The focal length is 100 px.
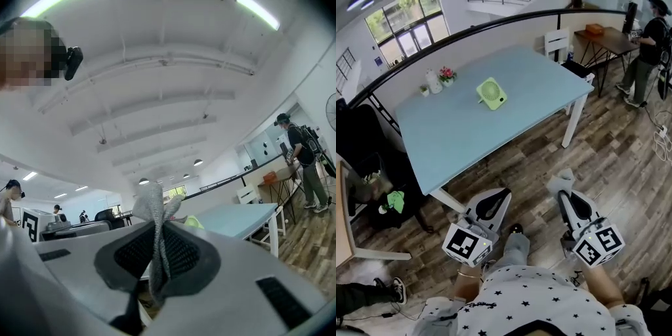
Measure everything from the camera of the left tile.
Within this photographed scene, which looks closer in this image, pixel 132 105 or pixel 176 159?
pixel 132 105

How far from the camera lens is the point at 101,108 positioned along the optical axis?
6.668ft

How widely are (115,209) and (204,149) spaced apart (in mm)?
6505

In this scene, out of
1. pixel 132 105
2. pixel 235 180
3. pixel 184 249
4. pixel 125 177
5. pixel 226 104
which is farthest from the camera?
pixel 125 177

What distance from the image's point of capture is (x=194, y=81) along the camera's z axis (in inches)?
87.69

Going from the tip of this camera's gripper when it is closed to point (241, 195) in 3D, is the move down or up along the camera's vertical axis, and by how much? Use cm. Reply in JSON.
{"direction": "down", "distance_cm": 33.4}

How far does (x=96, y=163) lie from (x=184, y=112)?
3.923m

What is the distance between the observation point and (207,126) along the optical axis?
4588mm

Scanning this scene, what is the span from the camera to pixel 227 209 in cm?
94.2

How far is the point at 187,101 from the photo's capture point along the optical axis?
2.720 meters

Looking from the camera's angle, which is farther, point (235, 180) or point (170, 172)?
point (170, 172)

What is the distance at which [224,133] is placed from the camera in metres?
4.369

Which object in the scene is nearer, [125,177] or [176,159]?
[125,177]

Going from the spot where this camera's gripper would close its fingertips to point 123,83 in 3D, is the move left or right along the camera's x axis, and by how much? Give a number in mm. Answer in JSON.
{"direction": "left", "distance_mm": 985}

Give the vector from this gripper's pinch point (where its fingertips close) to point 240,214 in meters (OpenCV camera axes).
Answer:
(0.624, 0.326, 0.577)

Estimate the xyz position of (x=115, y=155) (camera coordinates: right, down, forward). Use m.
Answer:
(-2.366, -0.593, 4.137)

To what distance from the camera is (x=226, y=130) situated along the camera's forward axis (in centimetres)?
422.3

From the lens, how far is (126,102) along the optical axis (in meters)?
2.239

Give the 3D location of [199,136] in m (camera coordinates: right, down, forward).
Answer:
(1.804, -1.762, 5.355)

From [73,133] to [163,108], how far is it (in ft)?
9.219

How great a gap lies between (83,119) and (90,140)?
2.957 feet

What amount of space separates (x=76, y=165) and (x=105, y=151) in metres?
1.411

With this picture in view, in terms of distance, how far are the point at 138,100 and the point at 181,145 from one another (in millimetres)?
3469

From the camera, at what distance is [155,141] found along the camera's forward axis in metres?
4.473

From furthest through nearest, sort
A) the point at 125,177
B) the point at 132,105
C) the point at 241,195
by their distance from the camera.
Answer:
the point at 125,177
the point at 132,105
the point at 241,195

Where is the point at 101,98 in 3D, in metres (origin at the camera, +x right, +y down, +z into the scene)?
(-1.573, -1.699, 1.830)

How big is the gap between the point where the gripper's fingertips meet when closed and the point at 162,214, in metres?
0.015
